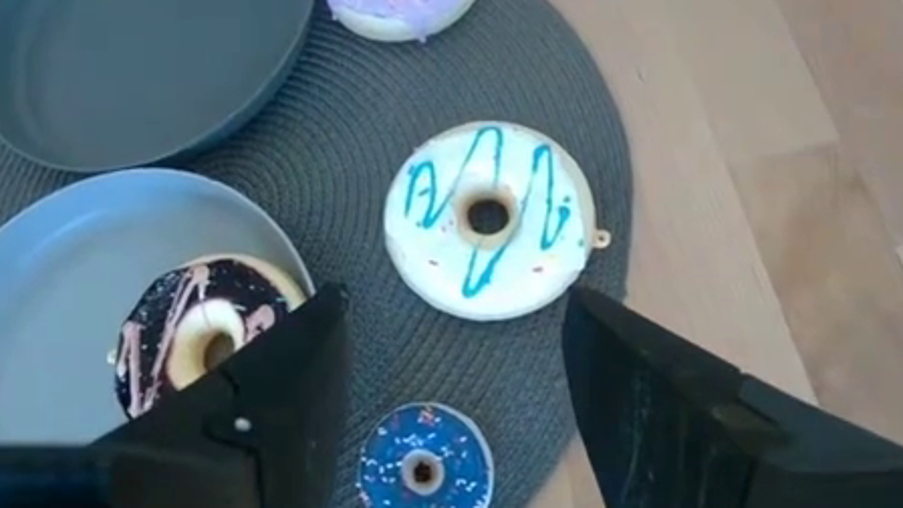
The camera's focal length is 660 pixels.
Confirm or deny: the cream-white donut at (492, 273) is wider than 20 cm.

No

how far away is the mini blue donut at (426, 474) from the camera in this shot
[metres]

Approximately 0.235 m

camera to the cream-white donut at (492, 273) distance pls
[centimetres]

Approximately 24.7 cm

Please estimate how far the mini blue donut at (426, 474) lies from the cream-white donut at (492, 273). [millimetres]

Approximately 77 mm

